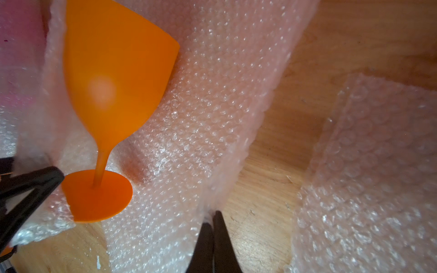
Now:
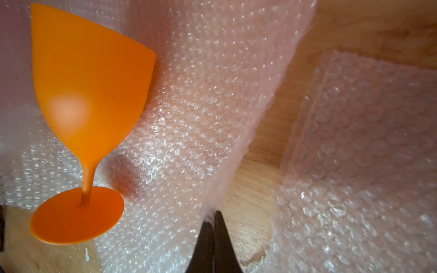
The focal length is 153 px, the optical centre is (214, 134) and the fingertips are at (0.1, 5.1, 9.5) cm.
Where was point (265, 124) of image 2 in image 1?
[284, 143]
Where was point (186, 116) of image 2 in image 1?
[198, 112]
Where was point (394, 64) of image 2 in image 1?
[424, 89]
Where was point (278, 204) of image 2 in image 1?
[298, 226]
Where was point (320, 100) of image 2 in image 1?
[344, 122]
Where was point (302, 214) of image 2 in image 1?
[323, 237]
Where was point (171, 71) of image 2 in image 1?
[189, 66]
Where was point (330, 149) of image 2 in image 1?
[354, 172]
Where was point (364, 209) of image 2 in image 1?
[391, 237]
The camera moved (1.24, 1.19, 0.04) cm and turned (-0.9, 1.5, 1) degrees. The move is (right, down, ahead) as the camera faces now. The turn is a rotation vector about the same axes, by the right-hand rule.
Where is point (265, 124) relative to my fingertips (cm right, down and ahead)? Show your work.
Match in image 1: (284, 143)
Lens distortion: small
Without the rotation = (284, 143) rotated by (0.9, -1.5, -1) degrees = (279, 139)
Disparity in y = 139 − 124 = 15 px
Pixels from centre = 139 − 134 = 5 px
Depth = (focal length × move down − pixels from centre × move ahead) / disparity = (153 × 1.19 − 5 × 0.04) / 15 = (182.07 − 0.2) / 15 = 181.87 / 15 = 12.1 cm
Right of the camera = (x − centre x) × depth / focal length = (265 − 214) × 12.1 / 153 = 4.0 cm
Down from the camera = (y − centre y) × depth / focal length = (124 − 134) × 12.1 / 153 = -0.8 cm
From the fingertips = (right, down, depth) − fingertips = (4.0, -0.8, 12.1) − (0.1, 5.1, 9.5) = (3.9, -5.9, 2.6) cm
Is that point where the fingertips would close? no
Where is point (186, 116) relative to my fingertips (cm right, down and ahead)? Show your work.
Match in image 1: (198, 112)
Lens distortion: small, but non-square pixels can throw off triangulation
Depth by eye ≈ 14.8 cm
Right of the camera = (x − centre x) × depth / focal length = (186 − 214) × 14.8 / 153 = -2.7 cm
Down from the camera = (y − centre y) × depth / focal length = (116 − 134) × 14.8 / 153 = -1.7 cm
From the fingertips = (right, down, depth) − fingertips = (-2.7, -1.7, 14.8) − (0.1, 5.1, 9.5) = (-2.8, -6.8, 5.3) cm
Is that point where the fingertips would close? no
